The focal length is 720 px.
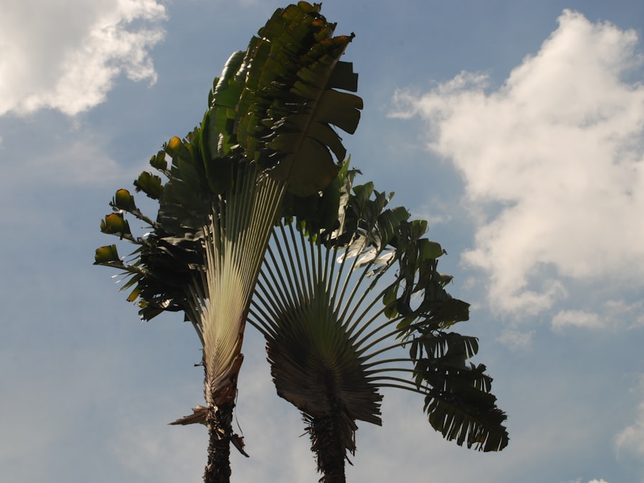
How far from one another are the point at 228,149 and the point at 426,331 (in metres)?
4.23

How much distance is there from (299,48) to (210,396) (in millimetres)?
4489

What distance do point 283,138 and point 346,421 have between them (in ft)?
13.0

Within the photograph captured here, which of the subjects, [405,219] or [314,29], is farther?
[405,219]

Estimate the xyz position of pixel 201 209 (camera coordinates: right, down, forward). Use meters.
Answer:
(-1.83, -0.48, 10.98)

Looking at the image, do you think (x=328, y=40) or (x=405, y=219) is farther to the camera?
(x=405, y=219)

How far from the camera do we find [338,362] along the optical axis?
10.3 m

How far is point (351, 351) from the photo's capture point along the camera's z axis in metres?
10.5

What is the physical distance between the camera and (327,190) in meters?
11.4

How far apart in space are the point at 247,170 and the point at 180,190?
4.31 ft

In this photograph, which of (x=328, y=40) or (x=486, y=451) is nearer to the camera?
(x=328, y=40)

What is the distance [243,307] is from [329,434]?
2135 mm

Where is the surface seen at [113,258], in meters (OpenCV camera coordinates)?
(-3.27, 0.27, 11.35)

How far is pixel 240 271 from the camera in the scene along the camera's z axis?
9.48 metres

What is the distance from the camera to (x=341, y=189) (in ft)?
41.6

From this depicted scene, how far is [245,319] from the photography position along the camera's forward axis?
9.16 metres

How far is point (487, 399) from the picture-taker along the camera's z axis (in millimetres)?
10926

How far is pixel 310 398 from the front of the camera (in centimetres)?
987

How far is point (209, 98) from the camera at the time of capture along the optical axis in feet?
36.9

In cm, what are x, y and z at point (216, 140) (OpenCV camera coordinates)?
(-157, -151, 1076)

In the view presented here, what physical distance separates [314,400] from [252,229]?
2484 mm
